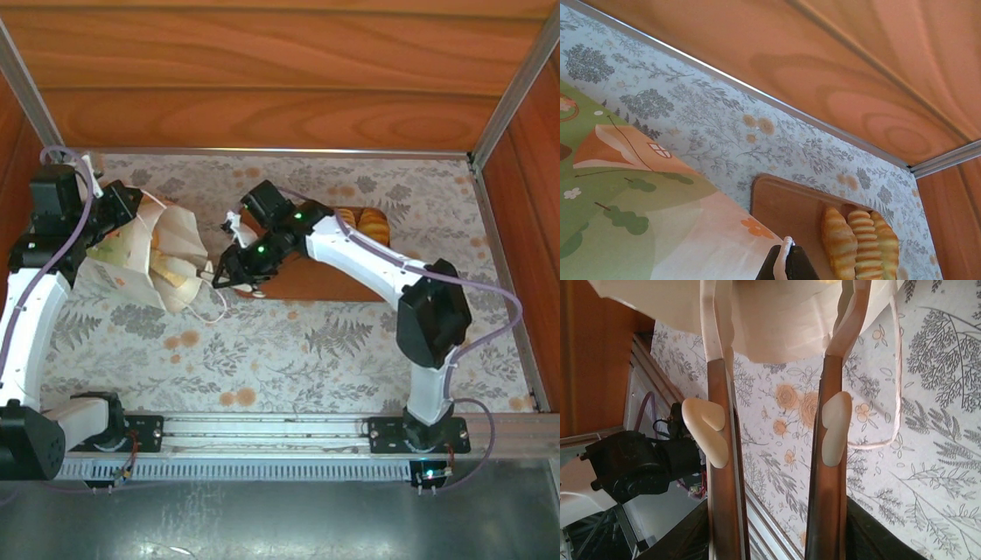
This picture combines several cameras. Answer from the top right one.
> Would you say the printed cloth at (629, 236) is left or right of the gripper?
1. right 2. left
2.
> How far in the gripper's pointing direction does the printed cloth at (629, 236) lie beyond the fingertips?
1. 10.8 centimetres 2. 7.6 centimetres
1.
